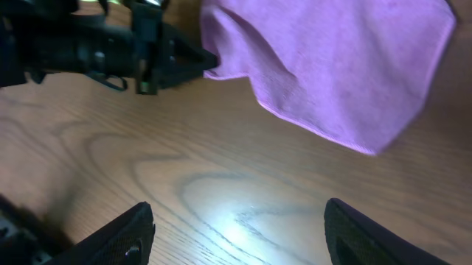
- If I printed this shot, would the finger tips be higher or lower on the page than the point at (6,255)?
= higher
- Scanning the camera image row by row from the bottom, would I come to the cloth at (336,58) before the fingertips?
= no
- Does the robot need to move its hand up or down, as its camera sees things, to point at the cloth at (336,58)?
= up
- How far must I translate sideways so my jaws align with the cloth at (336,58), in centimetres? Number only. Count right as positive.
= 11.0
